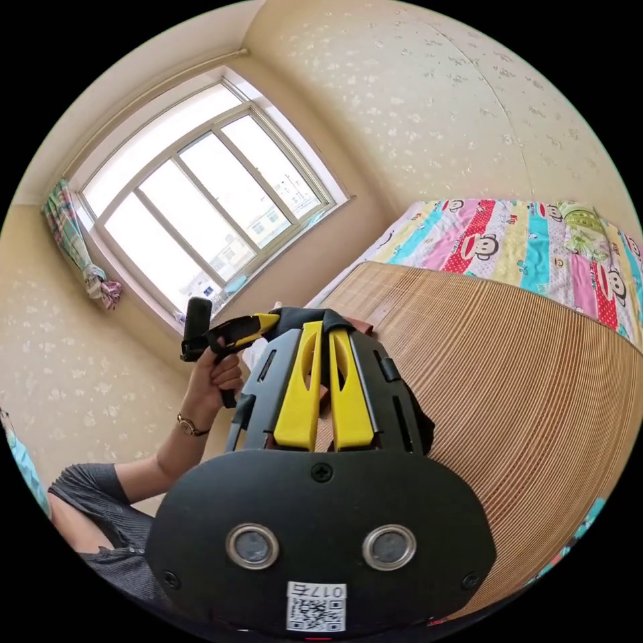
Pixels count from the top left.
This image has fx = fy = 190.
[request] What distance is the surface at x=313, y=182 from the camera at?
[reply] roughly 181 cm
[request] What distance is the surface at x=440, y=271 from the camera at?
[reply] roughly 83 cm
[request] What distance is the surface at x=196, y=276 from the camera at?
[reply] roughly 158 cm
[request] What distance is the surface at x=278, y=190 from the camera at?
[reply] roughly 170 cm
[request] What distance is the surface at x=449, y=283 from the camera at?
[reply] roughly 75 cm
